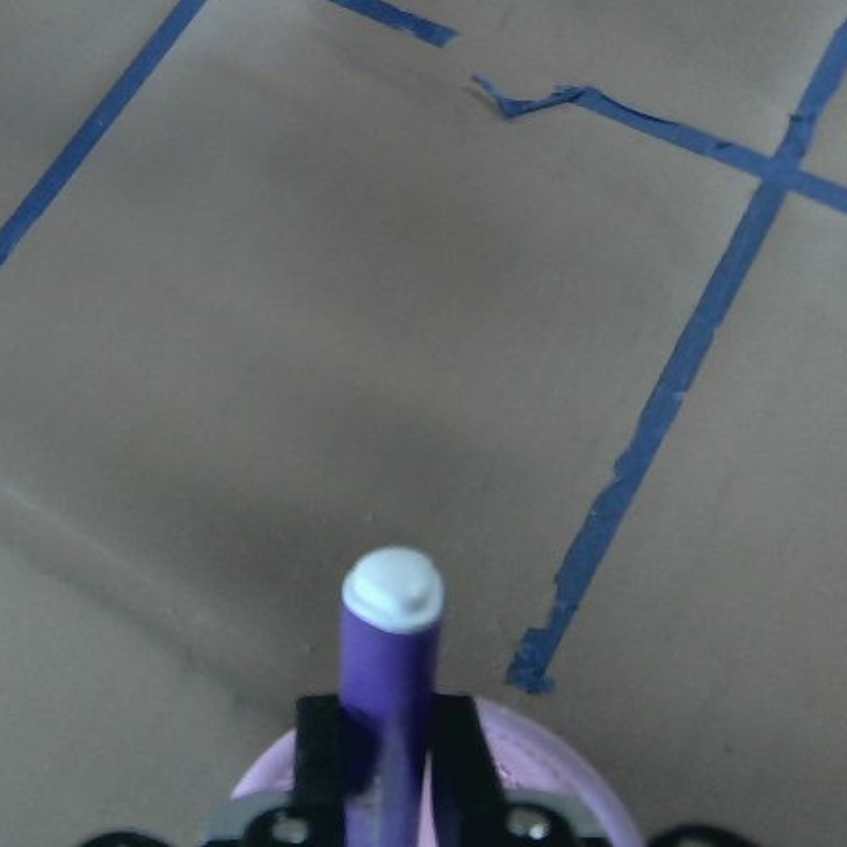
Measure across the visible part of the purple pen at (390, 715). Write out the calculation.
True size ≈ 1.3 cm
Edge pixels: (349, 714), (429, 716)
Apparent size = √((429 - 349)² + (716 - 714)²) = 80 px
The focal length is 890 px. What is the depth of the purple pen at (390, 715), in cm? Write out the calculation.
Distance = focal length · true size / apparent size = 890 · 1.3 / 80 = 14.5 cm
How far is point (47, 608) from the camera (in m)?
0.293
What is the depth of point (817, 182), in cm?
32.4
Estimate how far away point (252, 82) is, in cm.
35.7
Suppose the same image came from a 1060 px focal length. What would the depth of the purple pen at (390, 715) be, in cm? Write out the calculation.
Distance = focal length · true size / apparent size = 1060 · 1.3 / 80 = 17.2 cm
